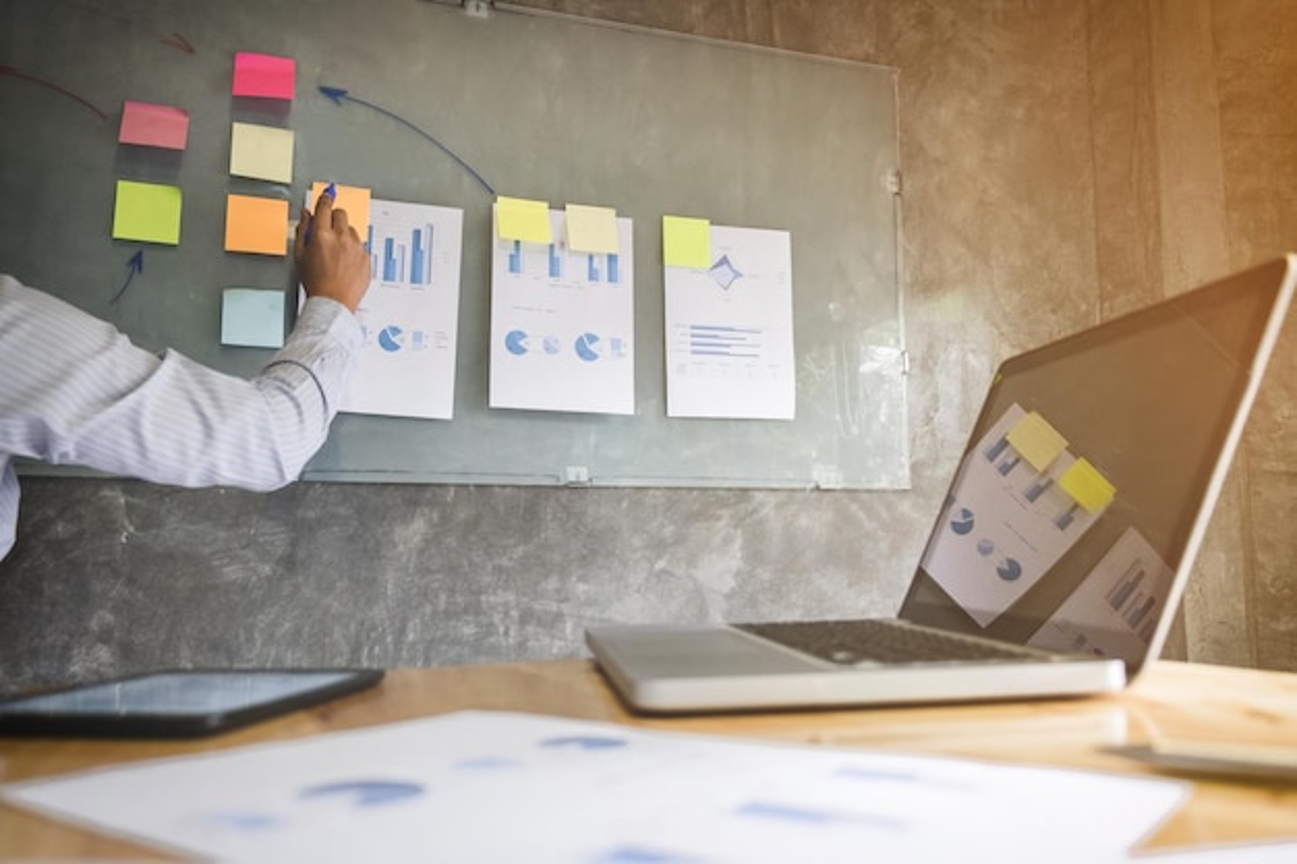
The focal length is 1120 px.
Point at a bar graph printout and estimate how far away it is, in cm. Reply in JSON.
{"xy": [409, 313], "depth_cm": 138.2}
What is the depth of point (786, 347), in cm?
154.0
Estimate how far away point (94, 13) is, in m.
1.318
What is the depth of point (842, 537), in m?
1.536
